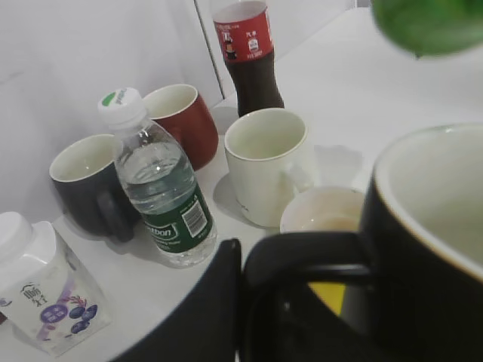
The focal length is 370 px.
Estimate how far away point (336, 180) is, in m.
0.397
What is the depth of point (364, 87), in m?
0.522
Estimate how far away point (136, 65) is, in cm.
47.3
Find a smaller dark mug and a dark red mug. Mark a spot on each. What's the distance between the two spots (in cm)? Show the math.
Smaller dark mug: pixel (87, 177), depth ≈ 35.4 cm
Dark red mug: pixel (186, 121), depth ≈ 42.9 cm
Gap across the image ≈ 10.3 cm
Depth gap = 42.9 - 35.4 = 7.5 cm
Distance = √(gap across the image² + depth gap²) = √(10.3² + 7.5²) = 12.7 cm
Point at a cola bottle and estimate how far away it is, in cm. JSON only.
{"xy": [245, 52], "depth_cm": 40.7}
